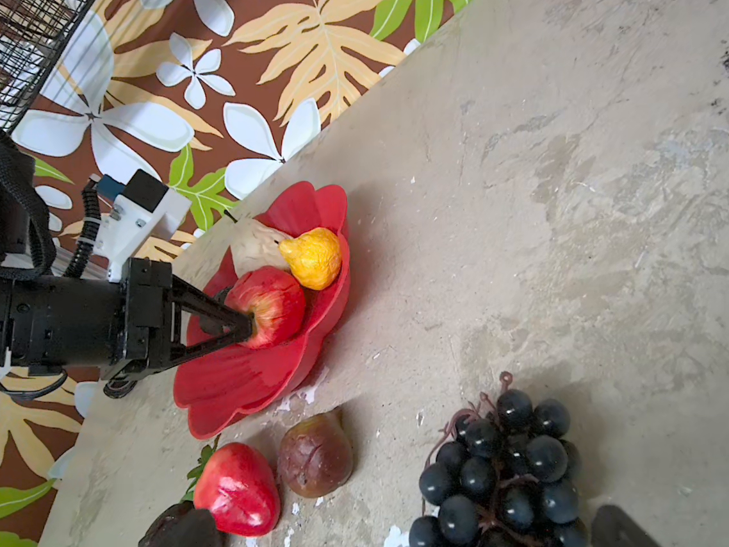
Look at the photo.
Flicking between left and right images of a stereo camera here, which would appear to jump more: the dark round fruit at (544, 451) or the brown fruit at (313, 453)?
The dark round fruit.

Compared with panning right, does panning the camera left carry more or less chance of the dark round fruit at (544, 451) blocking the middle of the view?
Less.

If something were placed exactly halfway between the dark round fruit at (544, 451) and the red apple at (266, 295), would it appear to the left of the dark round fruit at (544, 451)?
Yes.

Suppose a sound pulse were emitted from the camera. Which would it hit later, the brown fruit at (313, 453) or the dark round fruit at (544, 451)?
The brown fruit.

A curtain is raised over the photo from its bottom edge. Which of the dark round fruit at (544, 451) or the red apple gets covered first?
The dark round fruit.

